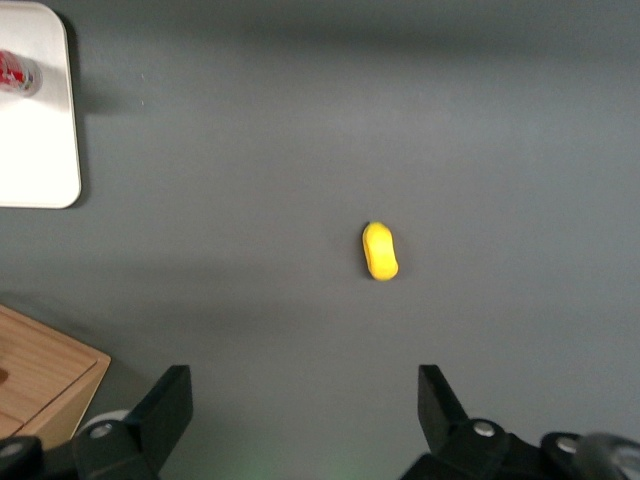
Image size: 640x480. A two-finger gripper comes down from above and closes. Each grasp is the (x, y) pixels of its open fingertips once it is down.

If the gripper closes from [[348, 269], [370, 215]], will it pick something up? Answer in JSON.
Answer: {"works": false, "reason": "slips"}

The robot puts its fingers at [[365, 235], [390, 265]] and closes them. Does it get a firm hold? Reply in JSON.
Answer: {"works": false, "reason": "too_narrow"}

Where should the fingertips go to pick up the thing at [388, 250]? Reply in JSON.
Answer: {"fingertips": [[357, 254], [397, 245]]}

